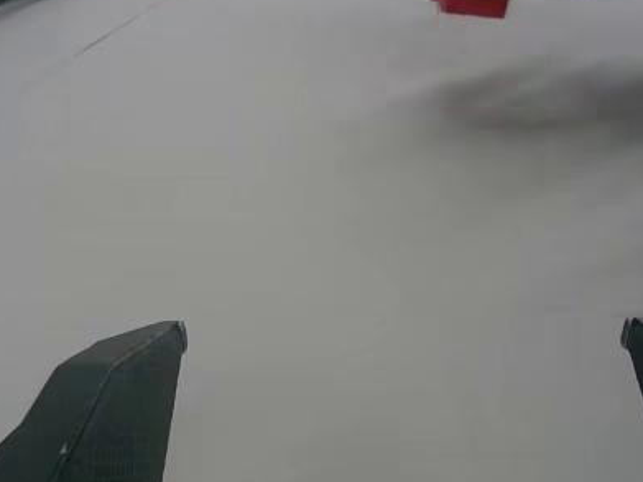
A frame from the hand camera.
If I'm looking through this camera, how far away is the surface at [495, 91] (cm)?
~31.2 cm.
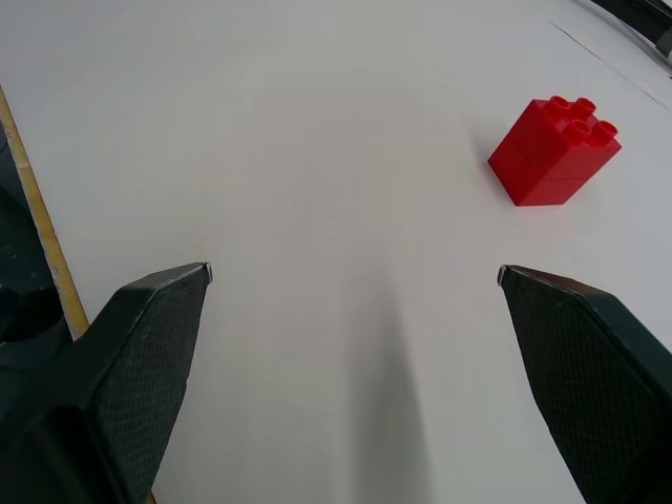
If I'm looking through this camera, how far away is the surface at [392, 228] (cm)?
~16.6 cm.
